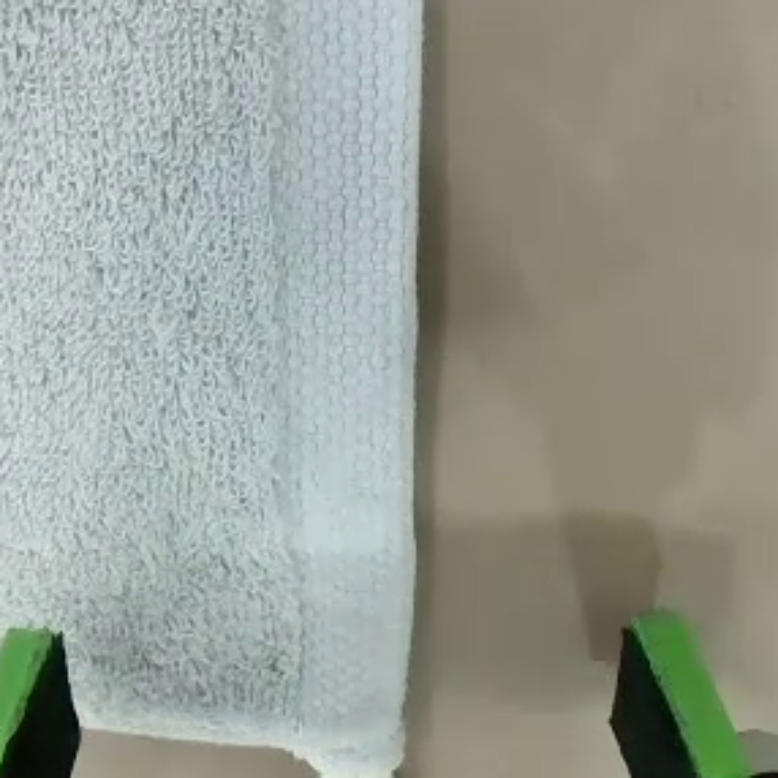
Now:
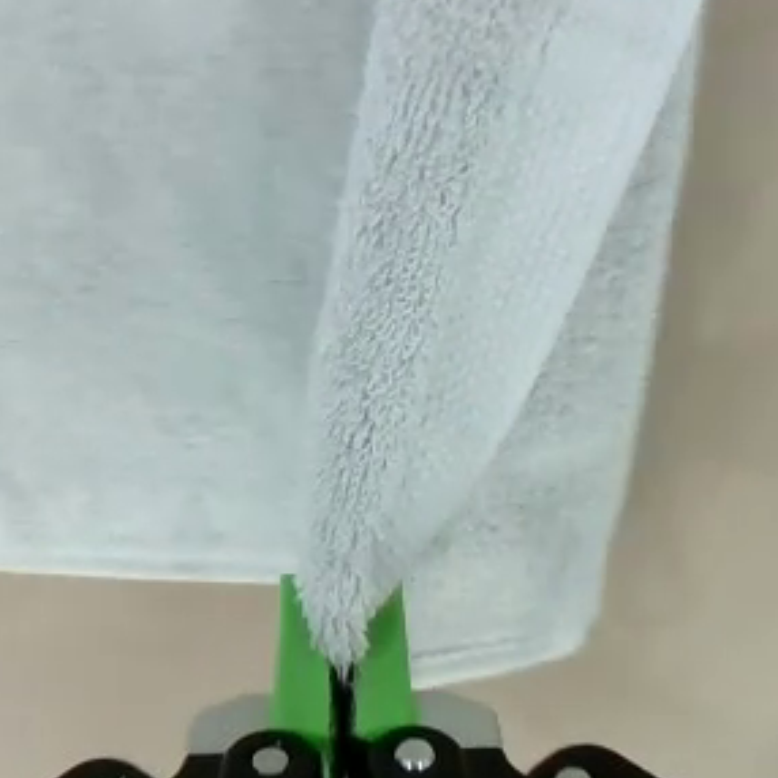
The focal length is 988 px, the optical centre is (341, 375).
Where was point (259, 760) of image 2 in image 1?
on the gripper
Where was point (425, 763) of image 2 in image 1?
on the gripper
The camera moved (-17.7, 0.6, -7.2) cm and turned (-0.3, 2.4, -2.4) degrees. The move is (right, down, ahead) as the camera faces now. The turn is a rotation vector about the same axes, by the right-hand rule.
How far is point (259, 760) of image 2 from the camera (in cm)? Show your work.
Same point in image 1: it moves with the camera, so can't triangulate
Depth by eye ~ 10.5 cm
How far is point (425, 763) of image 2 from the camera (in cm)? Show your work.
Same point in image 1: it moves with the camera, so can't triangulate
Depth by eye ~ 10.2 cm
